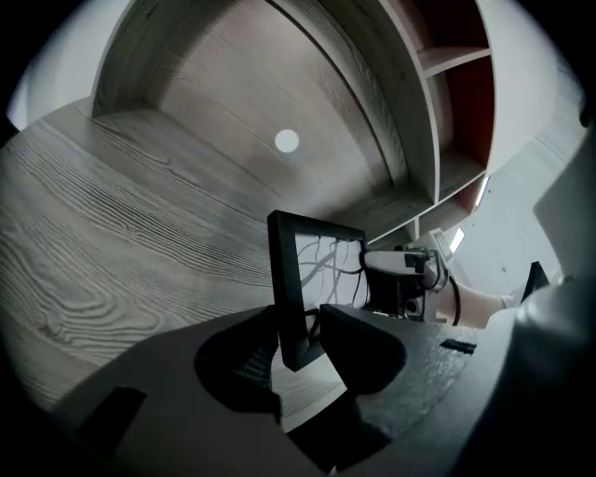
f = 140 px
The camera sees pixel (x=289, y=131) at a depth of 24.0 cm.
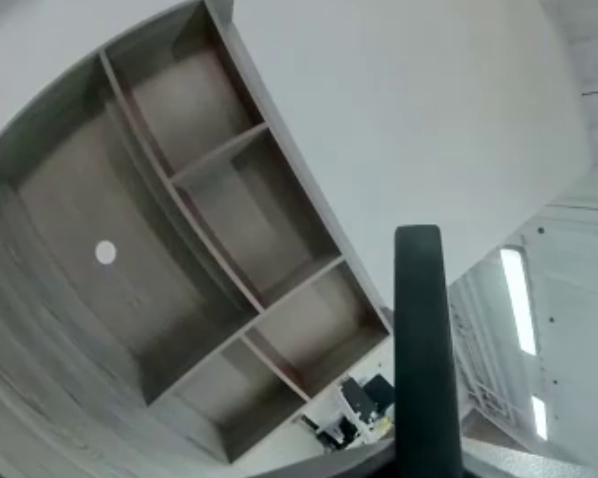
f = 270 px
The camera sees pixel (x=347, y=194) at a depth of 70.8 cm.
